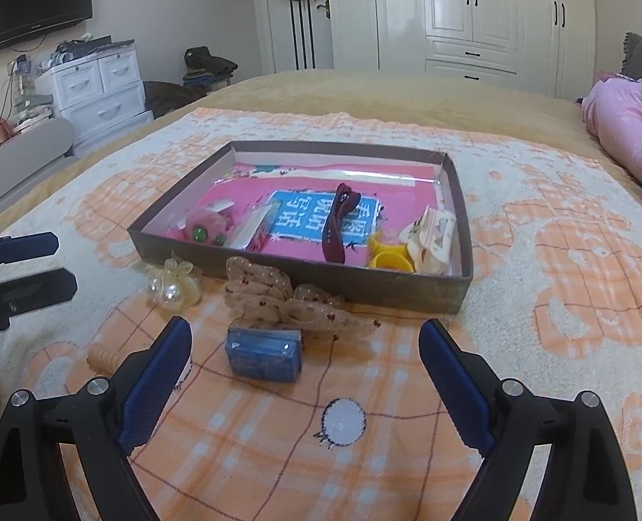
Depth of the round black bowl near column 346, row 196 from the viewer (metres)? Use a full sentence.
I don't see a round black bowl.
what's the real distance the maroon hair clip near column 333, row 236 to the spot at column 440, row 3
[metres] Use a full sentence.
Measured in 3D, the distance from the maroon hair clip near column 333, row 236 to the spot at column 440, row 3 is 2.63 meters.
